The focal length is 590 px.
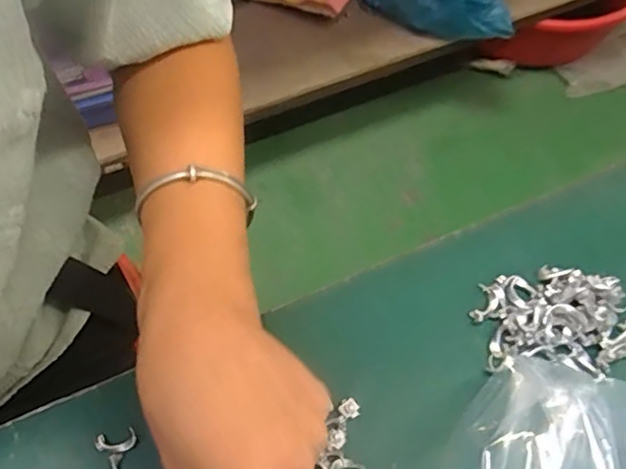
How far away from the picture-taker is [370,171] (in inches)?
48.62

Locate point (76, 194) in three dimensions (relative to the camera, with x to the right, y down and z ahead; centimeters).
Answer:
(-15.5, -2.6, 37.4)

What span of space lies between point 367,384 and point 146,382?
0.120 meters

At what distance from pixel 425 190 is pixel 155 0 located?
100.6cm

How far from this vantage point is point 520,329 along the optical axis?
0.308 metres

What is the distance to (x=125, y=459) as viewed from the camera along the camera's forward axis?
0.863 ft

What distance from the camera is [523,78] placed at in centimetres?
132.3

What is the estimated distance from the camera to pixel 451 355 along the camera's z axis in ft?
1.005

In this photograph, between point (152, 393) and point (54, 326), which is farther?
point (54, 326)

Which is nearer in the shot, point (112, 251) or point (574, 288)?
point (574, 288)

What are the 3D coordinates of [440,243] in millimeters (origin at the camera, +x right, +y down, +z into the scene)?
(69, 6, 332)

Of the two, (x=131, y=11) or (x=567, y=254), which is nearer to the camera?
(x=131, y=11)

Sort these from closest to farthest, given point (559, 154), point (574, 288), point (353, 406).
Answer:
point (353, 406) < point (574, 288) < point (559, 154)

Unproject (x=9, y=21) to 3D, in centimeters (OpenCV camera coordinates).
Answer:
(-10.9, -7.7, 20.8)

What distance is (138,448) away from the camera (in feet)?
0.872

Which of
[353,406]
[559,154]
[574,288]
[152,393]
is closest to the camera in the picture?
[152,393]

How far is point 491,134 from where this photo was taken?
1.299 metres

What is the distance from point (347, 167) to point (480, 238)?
2.961 ft

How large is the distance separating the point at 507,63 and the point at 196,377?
125.3 centimetres

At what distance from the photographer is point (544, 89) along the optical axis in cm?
133.2

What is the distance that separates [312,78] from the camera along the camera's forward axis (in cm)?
112.7

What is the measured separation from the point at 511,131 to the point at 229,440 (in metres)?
1.219

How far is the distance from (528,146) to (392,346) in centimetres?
108.8
